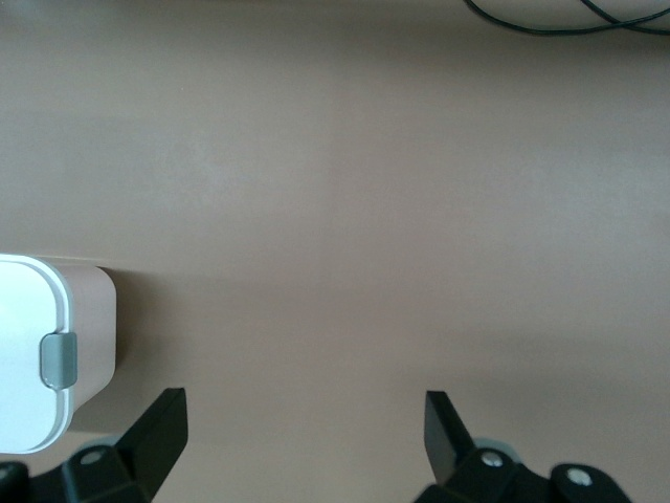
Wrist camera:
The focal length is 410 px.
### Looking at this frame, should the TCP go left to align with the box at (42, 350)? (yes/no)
Yes

